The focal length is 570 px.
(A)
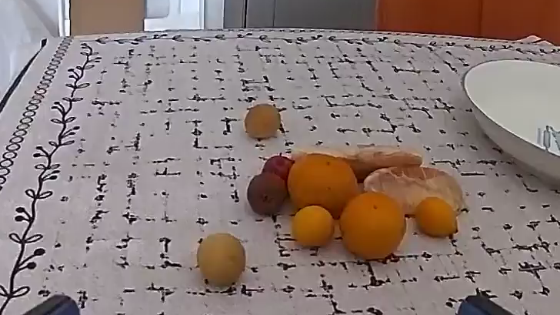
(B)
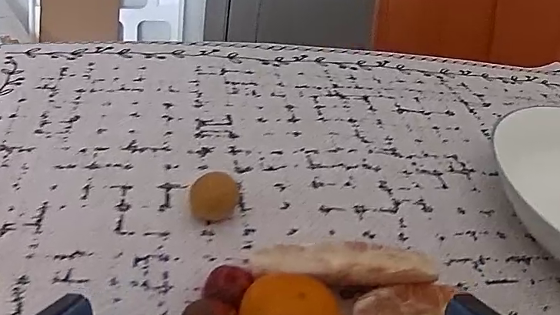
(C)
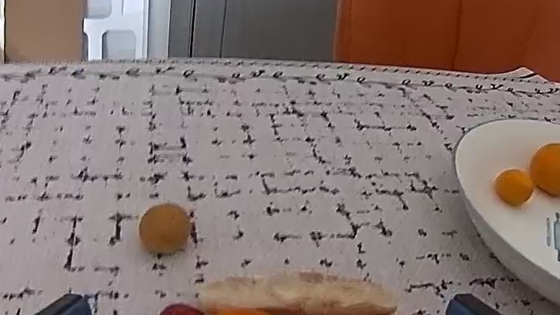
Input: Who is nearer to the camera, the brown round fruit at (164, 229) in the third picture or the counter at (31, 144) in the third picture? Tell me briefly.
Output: That would be the brown round fruit.
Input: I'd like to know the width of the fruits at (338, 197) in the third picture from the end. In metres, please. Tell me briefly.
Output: Something like 0.043 m.
